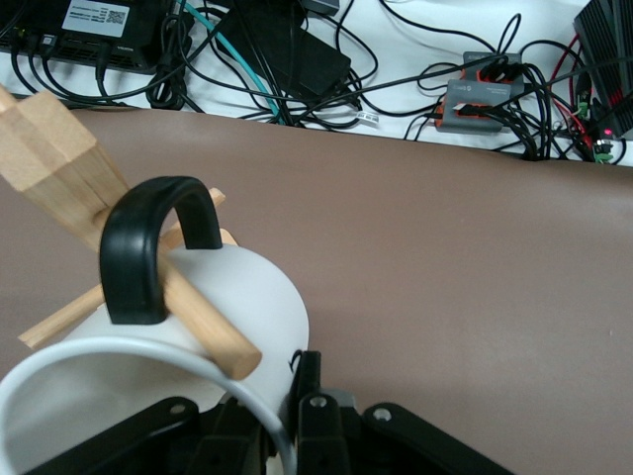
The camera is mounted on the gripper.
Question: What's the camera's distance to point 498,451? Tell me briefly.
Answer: It's about 422 mm away.

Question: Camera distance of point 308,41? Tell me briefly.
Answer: Approximately 538 mm.

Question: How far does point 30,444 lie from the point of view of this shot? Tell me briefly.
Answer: About 126 mm.

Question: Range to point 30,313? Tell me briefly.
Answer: It's about 409 mm away.

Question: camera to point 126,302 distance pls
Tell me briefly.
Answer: About 106 mm.

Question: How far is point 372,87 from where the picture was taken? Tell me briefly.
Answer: Point 372,87 sits about 508 mm away.

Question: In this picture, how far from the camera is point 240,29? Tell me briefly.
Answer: It's about 519 mm away.

